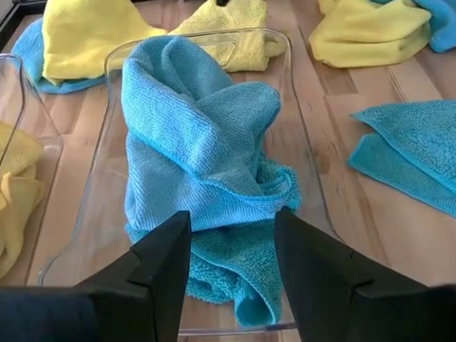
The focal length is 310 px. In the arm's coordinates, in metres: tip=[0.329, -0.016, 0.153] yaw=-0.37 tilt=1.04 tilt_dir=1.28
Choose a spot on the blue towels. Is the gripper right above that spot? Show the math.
Blue towels: pixel (197, 142)
Spot straight below the gripper: (248, 321)
Error right in the picture ≈ -0.026 m
Error up in the picture ≈ 0.100 m
Picture right, in the arm's axes = (cos(yaw), sin(yaw)) = (cos(-0.37), sin(-0.37)) = (0.932, -0.362)
Picture up, in the arm's axes = (-sin(yaw), cos(yaw)) = (0.362, 0.932)
Move = error right · picture right + error up · picture up = -0.026 · (0.932, -0.362) + 0.100 · (0.362, 0.932) = (0.012, 0.103) m
Goal = tip + move = (0.329, -0.016) + (0.012, 0.103) = (0.341, 0.087) m
Distance to move = √(0.012² + 0.103²) = 0.104 m
Lined up (within 0.02 m)? 0.104 ≥ 0.02, so no
